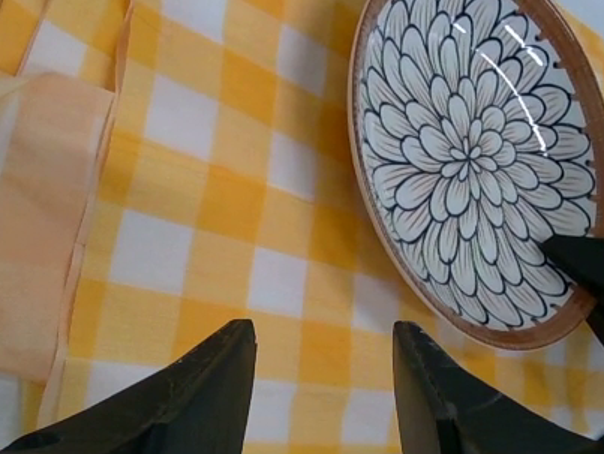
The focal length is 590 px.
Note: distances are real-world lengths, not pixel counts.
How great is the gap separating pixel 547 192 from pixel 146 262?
0.796 ft

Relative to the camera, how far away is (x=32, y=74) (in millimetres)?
184

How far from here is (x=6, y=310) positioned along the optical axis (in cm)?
17.4

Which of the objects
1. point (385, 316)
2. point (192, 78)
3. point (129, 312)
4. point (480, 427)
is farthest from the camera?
point (385, 316)

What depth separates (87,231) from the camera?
0.194 metres

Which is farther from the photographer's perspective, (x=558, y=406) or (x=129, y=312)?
(x=558, y=406)

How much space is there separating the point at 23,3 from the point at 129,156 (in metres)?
0.056

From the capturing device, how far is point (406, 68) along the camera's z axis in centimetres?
29.5

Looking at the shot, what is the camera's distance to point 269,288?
0.761 ft

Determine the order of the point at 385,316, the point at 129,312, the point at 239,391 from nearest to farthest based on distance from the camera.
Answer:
the point at 239,391
the point at 129,312
the point at 385,316

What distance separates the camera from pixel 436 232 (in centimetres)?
29.1

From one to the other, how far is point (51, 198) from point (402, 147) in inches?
6.47

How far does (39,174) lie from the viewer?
0.603ft

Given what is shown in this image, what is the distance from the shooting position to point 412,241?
28.0 centimetres

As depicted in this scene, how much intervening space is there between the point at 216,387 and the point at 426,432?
1.54 inches

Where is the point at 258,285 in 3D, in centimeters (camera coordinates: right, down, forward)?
(-1.7, 2.3, 22.9)

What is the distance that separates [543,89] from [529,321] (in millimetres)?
141

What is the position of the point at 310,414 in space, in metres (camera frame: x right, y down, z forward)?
(0.004, 0.075, 0.232)

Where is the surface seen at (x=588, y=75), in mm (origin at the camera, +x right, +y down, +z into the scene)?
(170, -90, 340)

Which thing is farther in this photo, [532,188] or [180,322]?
[532,188]

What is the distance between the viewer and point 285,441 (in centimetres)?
22.4

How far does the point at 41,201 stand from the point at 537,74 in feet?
0.918

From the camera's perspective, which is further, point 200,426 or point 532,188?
point 532,188
